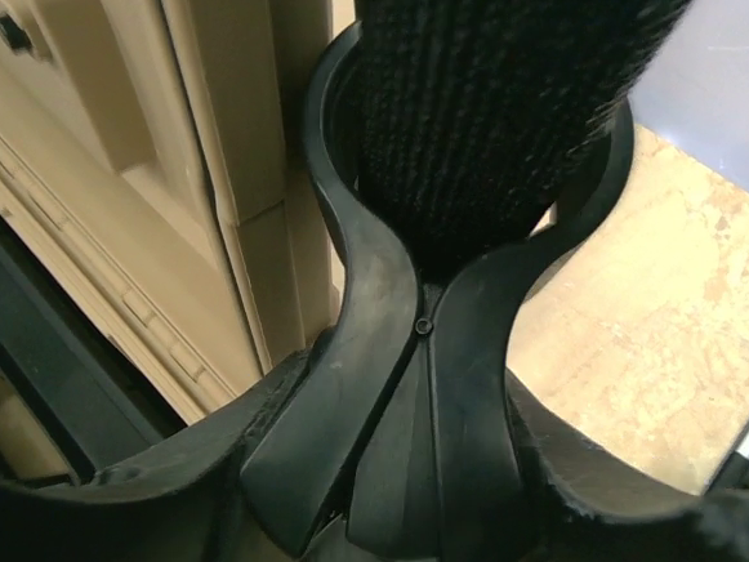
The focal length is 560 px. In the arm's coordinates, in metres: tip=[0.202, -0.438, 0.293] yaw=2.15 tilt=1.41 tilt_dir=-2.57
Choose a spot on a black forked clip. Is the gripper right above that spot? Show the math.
Black forked clip: at (382, 460)
Going straight down, the gripper lands at: (404, 369)
Gap right in the picture: about -0.002 m
Gap up in the picture: about -0.037 m
Picture right, in the arm's axes = (cos(yaw), sin(yaw)) = (cos(2.15), sin(2.15)) = (-0.547, 0.837)
Picture up, in the arm's axes = (-sin(yaw), cos(yaw)) = (-0.837, -0.547)
Move = gap right * picture right + gap up * picture up = -0.002 * (-0.547, 0.837) + (-0.037) * (-0.837, -0.547) = (0.032, 0.019) m
New position = tip + move = (0.202, -0.438) + (0.032, 0.019) = (0.234, -0.419) m
Length of the move = sqrt(0.032^2 + 0.019^2) = 0.037 m
Lined up (within 0.02 m)? 0.037 >= 0.02, so no
